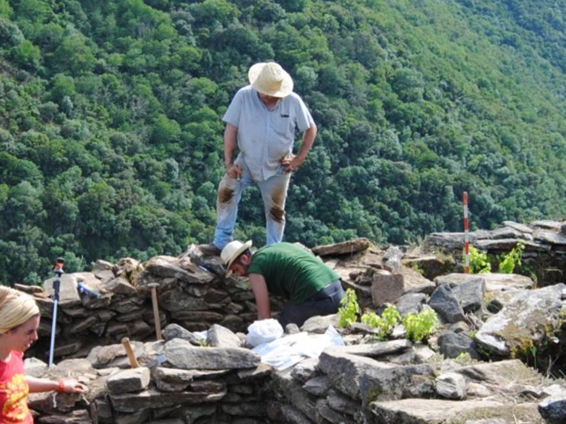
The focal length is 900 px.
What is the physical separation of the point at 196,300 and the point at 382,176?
18.2m

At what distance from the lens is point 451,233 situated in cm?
875

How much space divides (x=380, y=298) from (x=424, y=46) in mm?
32458

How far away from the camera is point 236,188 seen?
322 inches

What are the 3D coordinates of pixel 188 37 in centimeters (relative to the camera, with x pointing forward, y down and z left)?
(3301, -631, 346)

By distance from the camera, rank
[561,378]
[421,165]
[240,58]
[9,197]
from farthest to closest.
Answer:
1. [240,58]
2. [421,165]
3. [9,197]
4. [561,378]

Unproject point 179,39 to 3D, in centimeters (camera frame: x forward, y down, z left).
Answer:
(3278, -621, 377)

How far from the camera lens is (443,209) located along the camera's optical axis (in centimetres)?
2556

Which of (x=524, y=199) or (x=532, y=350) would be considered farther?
(x=524, y=199)

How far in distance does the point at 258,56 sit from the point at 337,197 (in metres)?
10.9

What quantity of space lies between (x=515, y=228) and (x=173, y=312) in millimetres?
3244

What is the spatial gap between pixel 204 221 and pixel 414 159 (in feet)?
24.8

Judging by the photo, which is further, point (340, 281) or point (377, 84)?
point (377, 84)

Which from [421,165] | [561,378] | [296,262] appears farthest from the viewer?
[421,165]

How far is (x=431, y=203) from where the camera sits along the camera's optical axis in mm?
25935

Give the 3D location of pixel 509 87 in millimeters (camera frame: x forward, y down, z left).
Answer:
(41598, -5423, -9886)

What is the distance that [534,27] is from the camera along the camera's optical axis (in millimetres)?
63651

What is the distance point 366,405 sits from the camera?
497 centimetres

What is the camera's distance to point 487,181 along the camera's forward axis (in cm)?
2929

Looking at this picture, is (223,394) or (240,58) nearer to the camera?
(223,394)

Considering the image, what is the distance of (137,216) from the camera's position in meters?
23.1

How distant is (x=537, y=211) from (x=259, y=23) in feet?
41.9

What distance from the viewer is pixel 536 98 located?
4463cm
